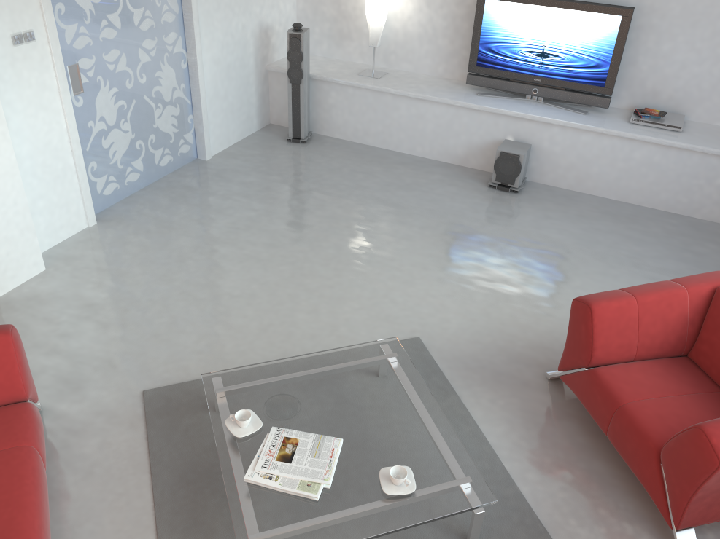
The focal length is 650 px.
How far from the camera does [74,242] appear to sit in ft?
16.2

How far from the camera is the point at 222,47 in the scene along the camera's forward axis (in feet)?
19.9

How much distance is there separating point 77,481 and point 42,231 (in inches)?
90.7

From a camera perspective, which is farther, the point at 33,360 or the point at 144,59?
the point at 144,59

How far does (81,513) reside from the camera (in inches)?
117

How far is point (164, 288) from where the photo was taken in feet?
14.7

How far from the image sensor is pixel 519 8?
5838 mm

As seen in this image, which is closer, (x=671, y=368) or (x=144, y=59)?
(x=671, y=368)

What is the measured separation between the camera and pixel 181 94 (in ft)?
19.2

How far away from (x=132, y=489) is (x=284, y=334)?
1352mm

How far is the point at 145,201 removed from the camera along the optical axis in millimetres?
5540

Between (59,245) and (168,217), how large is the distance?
861 mm

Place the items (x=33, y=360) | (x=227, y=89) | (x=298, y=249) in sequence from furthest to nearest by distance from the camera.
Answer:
(x=227, y=89) → (x=298, y=249) → (x=33, y=360)

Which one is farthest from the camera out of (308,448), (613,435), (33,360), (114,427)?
(33,360)

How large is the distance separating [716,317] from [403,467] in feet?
6.13

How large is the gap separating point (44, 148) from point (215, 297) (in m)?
1.64

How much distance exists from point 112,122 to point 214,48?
133cm

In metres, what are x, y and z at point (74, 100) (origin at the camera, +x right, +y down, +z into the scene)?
(-2.12, -1.26, 4.80)

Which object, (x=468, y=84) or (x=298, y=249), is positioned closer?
(x=298, y=249)

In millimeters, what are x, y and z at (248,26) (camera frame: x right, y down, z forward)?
(-1097, -2392, 6347)

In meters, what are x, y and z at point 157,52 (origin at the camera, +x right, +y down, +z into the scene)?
(-1.71, -1.83, 5.45)

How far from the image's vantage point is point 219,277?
15.2ft

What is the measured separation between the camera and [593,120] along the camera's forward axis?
5790 millimetres
